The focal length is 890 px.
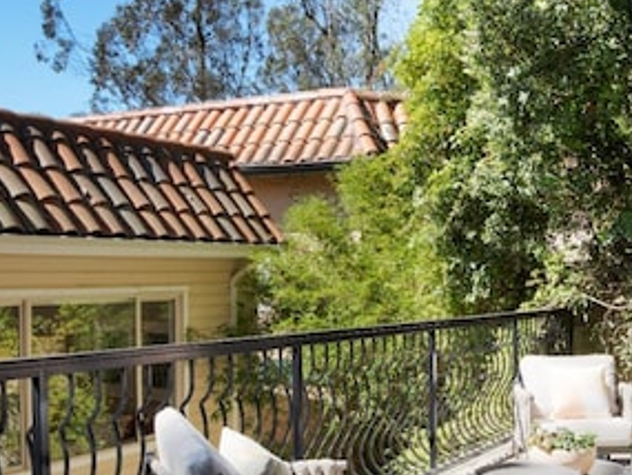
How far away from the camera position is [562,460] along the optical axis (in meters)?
4.13

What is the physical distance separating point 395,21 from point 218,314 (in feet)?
34.1

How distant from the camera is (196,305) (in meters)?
9.14

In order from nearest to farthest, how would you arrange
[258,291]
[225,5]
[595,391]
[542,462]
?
[542,462], [595,391], [258,291], [225,5]

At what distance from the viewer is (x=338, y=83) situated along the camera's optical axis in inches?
760

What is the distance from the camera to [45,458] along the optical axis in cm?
302

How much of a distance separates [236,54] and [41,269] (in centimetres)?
1343

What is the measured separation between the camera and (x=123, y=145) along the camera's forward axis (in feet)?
28.3

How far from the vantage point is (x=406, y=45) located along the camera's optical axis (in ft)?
25.4

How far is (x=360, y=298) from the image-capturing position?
8231 millimetres

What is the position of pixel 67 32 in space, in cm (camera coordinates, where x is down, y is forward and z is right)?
(-470, 2227, -561)

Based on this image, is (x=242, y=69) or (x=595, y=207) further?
(x=242, y=69)

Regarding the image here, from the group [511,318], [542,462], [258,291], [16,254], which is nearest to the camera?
[542,462]

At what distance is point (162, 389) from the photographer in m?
8.69

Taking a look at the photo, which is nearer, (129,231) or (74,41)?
(129,231)

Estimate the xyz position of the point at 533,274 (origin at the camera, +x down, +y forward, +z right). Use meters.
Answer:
(0.30, 7.23, 1.81)

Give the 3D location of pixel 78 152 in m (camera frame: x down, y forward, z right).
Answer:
(-0.71, 8.12, -1.98)

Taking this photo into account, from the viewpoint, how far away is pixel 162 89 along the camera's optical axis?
20915 millimetres

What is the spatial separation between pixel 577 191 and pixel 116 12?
16.5m

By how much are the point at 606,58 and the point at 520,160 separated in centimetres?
97

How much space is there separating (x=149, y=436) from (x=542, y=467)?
479cm

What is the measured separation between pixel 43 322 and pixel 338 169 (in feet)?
10.2

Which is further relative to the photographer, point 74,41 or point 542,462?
point 74,41
